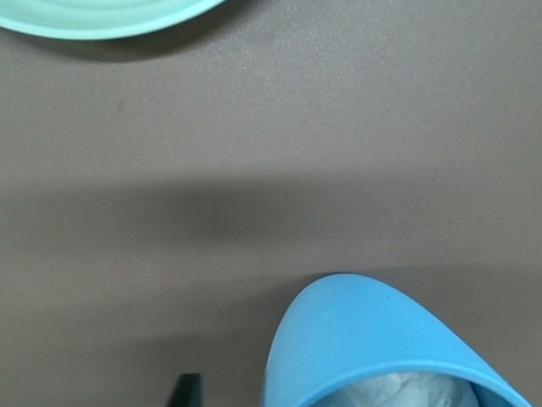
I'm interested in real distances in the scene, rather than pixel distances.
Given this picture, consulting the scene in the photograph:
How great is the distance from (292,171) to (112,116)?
7.9cm

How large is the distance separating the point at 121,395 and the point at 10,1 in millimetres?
173

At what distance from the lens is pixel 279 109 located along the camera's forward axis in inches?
7.80

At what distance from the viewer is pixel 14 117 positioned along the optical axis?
19.7cm

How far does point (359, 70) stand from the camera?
196mm

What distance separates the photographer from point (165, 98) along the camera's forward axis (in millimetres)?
197

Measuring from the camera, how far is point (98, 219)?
0.671 ft

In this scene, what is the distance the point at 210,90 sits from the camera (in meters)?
0.20

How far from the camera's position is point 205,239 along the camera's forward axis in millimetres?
207

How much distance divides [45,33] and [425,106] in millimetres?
149

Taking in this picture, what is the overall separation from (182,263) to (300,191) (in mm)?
61

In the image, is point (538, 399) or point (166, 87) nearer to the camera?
point (166, 87)

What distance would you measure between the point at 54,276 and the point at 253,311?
91mm

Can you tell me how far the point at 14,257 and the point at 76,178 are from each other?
47mm

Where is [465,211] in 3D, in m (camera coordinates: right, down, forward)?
(0.085, 0.004, 0.206)

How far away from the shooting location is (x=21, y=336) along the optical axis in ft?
0.70

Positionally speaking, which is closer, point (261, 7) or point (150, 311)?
point (261, 7)

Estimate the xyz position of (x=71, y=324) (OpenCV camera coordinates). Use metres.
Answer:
(-0.092, 0.056, 0.213)

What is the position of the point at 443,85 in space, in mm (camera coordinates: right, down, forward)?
(72, -49, 198)

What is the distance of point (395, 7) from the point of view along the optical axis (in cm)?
19.3
